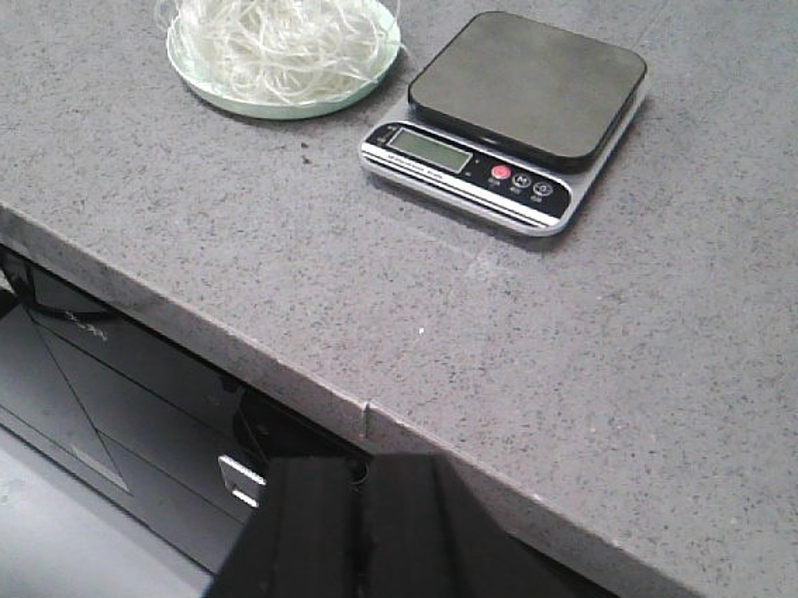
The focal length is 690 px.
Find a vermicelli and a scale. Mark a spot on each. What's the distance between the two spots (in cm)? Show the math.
Vermicelli: at (280, 38), depth ≈ 49.1 cm
Scale: at (510, 120), depth ≈ 46.4 cm
Gap across the image ≈ 16.8 cm
Depth gap = 49.1 - 46.4 = 2.7 cm
Distance = √(gap across the image² + depth gap²) = √(16.8² + 2.7²) = 17.0 cm
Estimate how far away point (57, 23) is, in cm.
59.7
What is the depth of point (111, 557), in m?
1.184
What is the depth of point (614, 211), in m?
0.462
